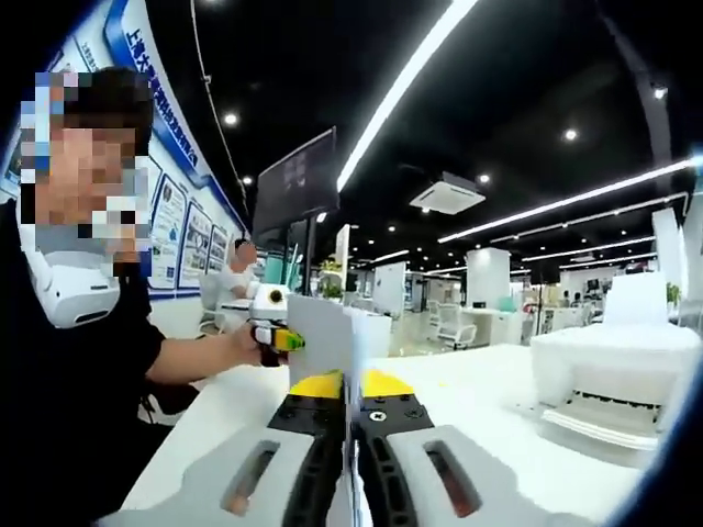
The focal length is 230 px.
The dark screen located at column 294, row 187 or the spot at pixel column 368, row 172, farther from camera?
the spot at pixel column 368, row 172
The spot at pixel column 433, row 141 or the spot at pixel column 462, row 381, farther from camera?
the spot at pixel column 433, row 141
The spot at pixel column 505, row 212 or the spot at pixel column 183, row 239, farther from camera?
the spot at pixel column 505, row 212
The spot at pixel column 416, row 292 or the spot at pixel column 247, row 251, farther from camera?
the spot at pixel column 416, row 292
